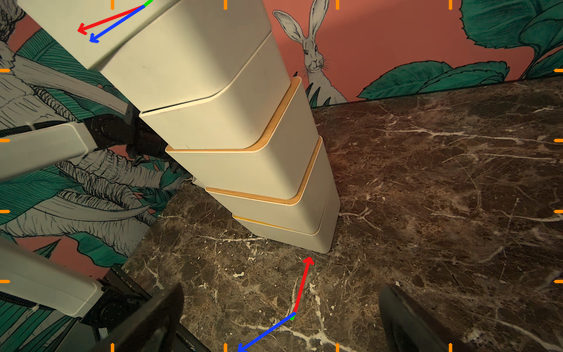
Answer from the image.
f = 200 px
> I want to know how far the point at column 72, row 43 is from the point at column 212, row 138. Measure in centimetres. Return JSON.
{"result_cm": 14.9}
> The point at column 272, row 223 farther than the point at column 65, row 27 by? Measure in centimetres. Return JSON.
{"result_cm": 19.5}
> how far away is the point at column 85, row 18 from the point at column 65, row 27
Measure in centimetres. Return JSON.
{"result_cm": 3.8}
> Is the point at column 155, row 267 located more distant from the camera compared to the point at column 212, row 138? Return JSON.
{"result": true}
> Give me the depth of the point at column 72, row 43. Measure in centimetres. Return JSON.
{"result_cm": 18.8}
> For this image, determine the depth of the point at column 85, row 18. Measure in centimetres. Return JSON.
{"result_cm": 15.7}
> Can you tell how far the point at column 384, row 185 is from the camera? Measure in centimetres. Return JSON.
{"result_cm": 43.2}
